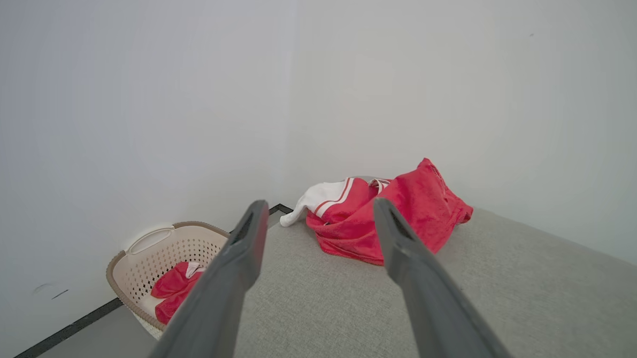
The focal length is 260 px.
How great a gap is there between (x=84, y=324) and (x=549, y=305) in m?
0.846

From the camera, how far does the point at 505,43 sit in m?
0.503

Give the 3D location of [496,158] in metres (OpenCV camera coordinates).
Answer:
(0.412, -0.046, 0.590)

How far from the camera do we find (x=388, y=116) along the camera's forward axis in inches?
27.07

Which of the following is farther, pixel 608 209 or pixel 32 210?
pixel 608 209

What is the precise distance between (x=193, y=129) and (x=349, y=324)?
0.547 m

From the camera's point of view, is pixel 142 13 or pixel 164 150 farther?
pixel 164 150

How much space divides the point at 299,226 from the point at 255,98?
1.595ft

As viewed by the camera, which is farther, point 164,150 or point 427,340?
point 164,150

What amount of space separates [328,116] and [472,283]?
23.20 inches

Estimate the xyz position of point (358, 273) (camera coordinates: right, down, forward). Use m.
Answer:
(0.049, 0.116, 0.325)

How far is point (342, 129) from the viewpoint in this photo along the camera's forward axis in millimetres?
776

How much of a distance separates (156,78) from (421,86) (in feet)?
1.920

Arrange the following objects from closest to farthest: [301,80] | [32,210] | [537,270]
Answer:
[537,270] → [32,210] → [301,80]

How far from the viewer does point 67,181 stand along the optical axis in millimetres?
451

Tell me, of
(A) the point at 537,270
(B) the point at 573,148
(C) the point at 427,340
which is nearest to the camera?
(C) the point at 427,340

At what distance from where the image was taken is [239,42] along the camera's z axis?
2.075ft

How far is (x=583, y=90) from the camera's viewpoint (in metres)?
0.468

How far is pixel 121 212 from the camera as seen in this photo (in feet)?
1.805

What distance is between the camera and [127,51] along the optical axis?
45.2 cm

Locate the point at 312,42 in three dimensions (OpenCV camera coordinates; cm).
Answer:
(-1.7, -39.2, 72.9)

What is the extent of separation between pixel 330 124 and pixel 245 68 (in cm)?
28.4

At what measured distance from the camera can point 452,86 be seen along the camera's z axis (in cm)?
58.4
